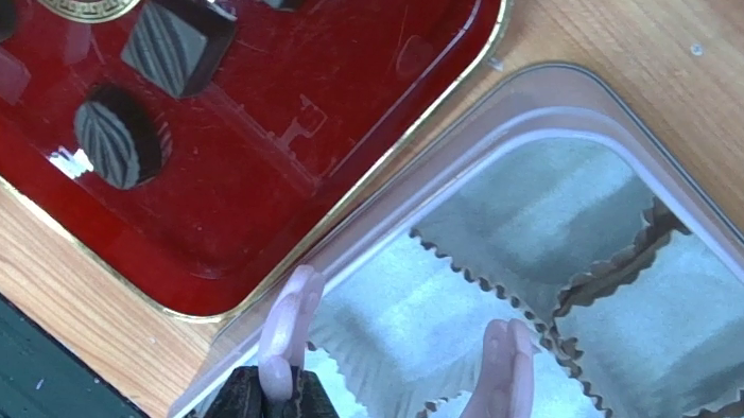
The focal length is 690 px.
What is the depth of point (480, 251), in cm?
21.6
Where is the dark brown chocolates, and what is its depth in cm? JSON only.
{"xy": [177, 40], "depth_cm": 20.5}
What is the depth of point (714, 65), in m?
0.18
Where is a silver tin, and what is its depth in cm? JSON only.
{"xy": [576, 85], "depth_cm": 18.0}
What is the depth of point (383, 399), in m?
0.25
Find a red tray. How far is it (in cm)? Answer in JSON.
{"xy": [349, 127], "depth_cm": 22.0}
